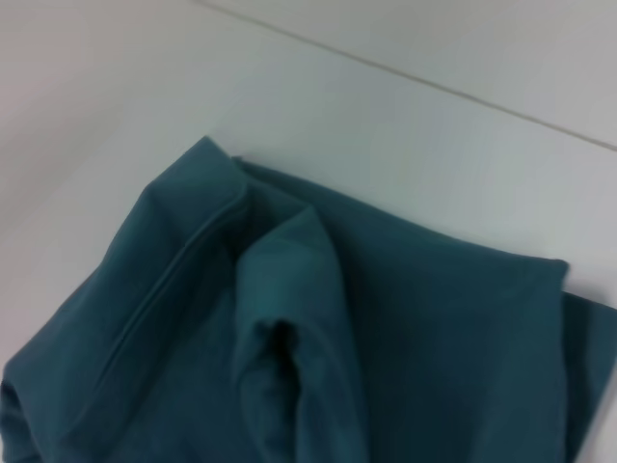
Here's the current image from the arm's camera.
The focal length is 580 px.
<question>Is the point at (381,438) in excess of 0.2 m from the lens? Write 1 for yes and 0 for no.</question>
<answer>1</answer>
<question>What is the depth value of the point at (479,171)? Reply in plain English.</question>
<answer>Its depth is about 0.369 m.</answer>
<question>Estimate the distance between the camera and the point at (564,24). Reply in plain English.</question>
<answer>Close to 0.414 m.</answer>
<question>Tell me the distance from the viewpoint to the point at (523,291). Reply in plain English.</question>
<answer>0.314 m, roughly.</answer>
